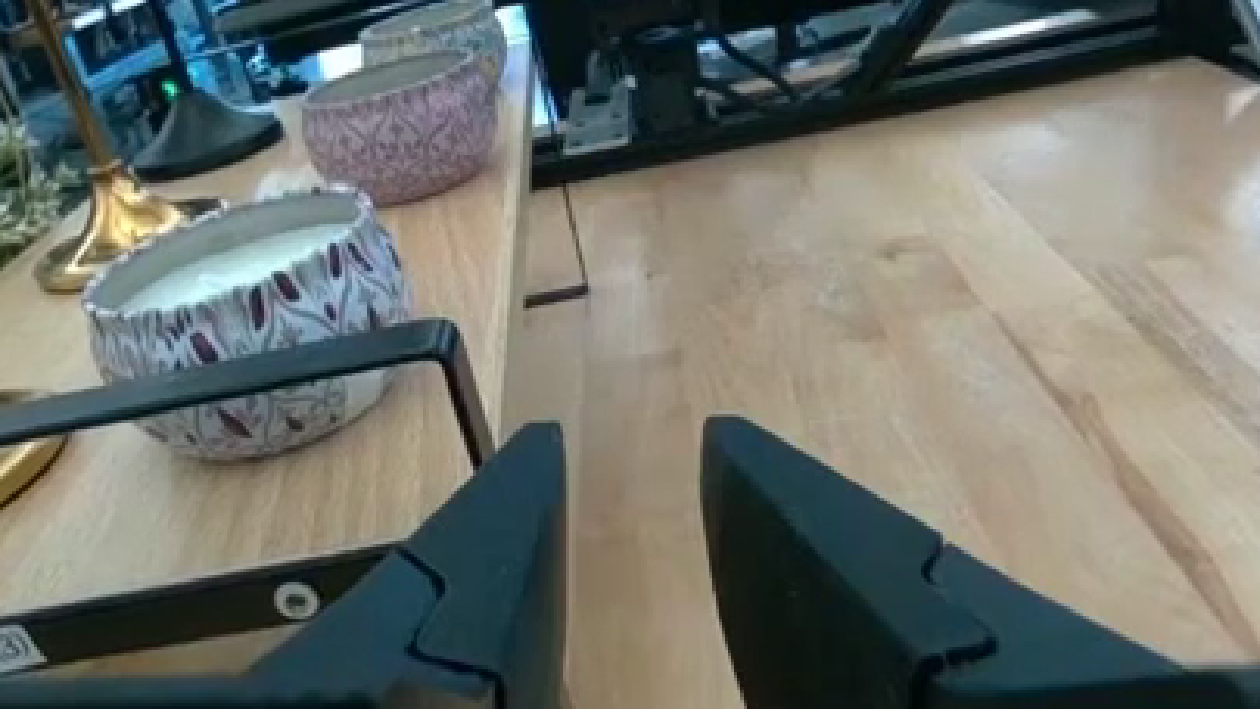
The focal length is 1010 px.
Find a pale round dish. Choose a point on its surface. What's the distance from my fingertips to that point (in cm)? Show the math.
Where the fingertips would meet: at (624, 453), depth: about 11.0 cm
Pale round dish: at (402, 116), depth: about 30.4 cm
Ahead = object depth - fingertip depth = 30.4 - 11.0 = 19.4 cm
Right of the fingertips: about -4.9 cm
Down from the fingertips: about -6.8 cm
Distance = sqrt(ahead^2 + right^2 + down^2) = sqrt(19.4^2 + (-4.9)^2 + (-6.8)^2) = 21.1 cm
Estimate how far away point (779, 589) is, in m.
0.081
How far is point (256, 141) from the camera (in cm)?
44.2
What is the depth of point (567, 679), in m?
0.319
